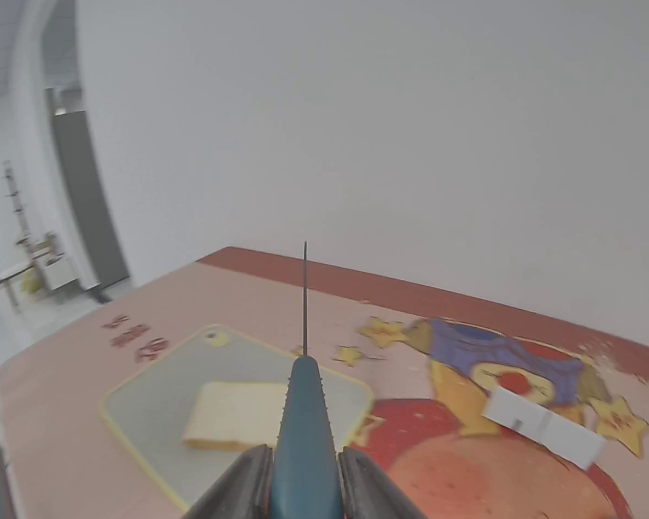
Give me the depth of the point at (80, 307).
approximately 189.2cm
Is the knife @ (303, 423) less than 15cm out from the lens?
yep
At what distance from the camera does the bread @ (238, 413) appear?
approximately 23.0cm
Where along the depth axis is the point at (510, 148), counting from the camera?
approximately 34.9cm
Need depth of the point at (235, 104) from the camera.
approximately 56.8cm
